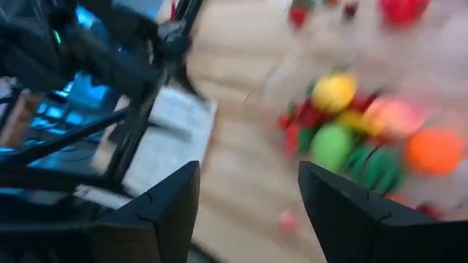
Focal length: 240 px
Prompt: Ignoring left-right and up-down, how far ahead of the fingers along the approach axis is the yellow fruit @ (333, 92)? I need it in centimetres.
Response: 20.3 cm

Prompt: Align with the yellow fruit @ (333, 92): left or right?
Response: right

